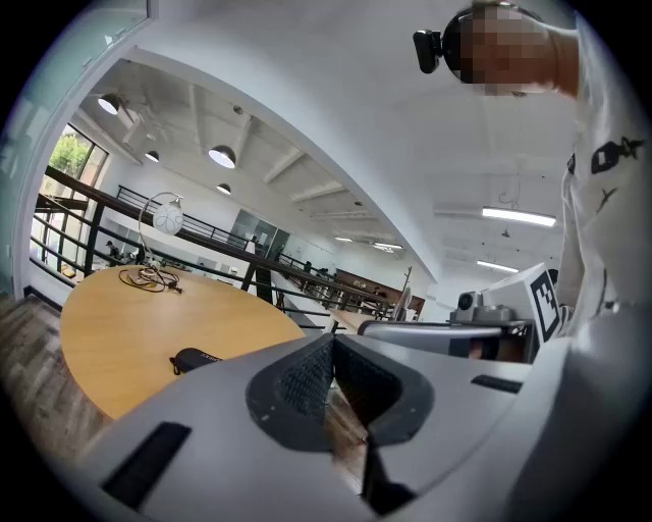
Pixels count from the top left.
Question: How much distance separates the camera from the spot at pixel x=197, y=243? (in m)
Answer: 0.93

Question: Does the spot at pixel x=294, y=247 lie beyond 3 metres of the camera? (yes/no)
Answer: yes

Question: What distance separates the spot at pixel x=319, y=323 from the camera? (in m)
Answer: 3.72

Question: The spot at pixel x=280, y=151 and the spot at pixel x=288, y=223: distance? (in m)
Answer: 3.19

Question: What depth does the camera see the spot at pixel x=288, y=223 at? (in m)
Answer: 6.49

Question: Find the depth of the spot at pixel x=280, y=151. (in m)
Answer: 3.68

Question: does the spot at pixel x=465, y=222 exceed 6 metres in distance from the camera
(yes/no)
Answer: no

